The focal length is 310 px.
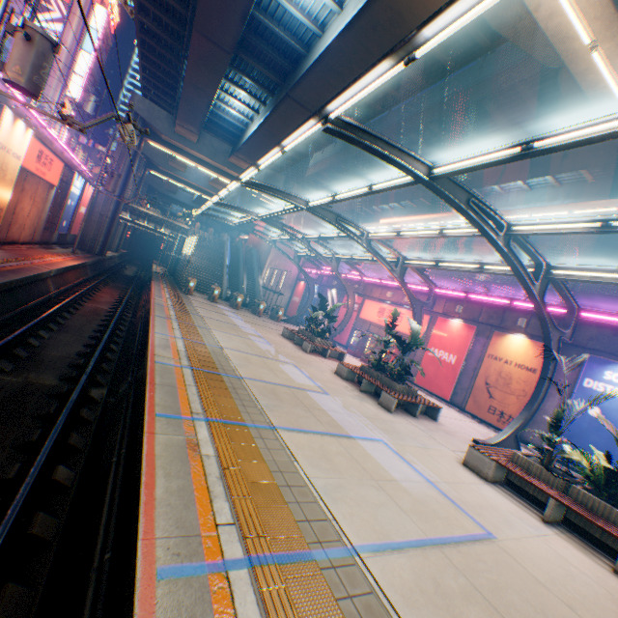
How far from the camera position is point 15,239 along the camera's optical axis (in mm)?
17234

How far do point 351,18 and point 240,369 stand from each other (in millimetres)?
14194

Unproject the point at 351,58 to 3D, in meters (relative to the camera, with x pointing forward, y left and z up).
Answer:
(14.13, -1.92, 11.46)

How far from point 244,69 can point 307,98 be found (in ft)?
18.2

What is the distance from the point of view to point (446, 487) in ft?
22.0

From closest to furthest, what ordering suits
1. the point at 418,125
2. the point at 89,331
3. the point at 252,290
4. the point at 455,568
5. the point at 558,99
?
the point at 455,568, the point at 89,331, the point at 558,99, the point at 418,125, the point at 252,290

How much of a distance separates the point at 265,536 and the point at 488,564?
3.51 meters

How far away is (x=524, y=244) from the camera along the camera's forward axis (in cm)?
1005

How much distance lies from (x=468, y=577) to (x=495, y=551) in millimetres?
1225

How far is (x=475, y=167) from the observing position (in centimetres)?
669

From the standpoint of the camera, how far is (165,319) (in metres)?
13.2

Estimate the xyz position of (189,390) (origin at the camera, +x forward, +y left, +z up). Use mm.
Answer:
(6961, 2686, -1838)

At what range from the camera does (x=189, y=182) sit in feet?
148

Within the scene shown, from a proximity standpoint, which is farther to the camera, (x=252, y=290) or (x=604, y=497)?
(x=252, y=290)

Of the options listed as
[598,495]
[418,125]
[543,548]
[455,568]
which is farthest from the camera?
[418,125]

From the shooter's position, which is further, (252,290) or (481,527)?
(252,290)

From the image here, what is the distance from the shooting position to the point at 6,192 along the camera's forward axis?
13039 millimetres

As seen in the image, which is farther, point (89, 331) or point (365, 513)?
point (89, 331)

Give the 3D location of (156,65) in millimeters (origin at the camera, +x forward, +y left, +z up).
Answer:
(23469, 11551, 18518)

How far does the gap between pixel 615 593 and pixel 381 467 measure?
3.99m

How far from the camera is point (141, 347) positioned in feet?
35.4

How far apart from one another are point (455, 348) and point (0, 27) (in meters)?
20.9

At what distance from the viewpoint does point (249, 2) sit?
1315cm
